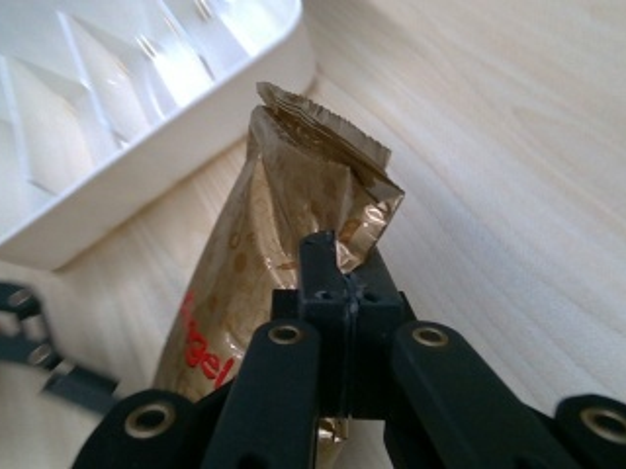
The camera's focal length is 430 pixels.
* **sensor-to-surface at 51,49 distance:** 277 mm
* **d(the surface at 581,34, the surface at 370,170):** 172 mm
* **the surface at 388,233 observed depth:** 206 mm
* **real distance the surface at 51,49 to the surface at 411,159:** 250 mm
